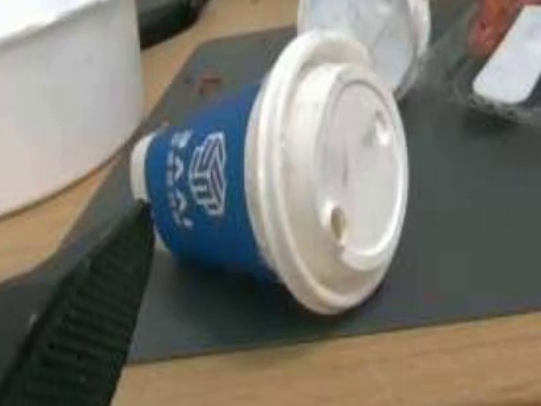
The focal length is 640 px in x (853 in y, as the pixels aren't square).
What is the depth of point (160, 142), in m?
0.31
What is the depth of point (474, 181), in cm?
35.2
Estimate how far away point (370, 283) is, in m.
0.28
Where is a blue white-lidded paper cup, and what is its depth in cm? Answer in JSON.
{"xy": [279, 184], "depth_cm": 24.4}
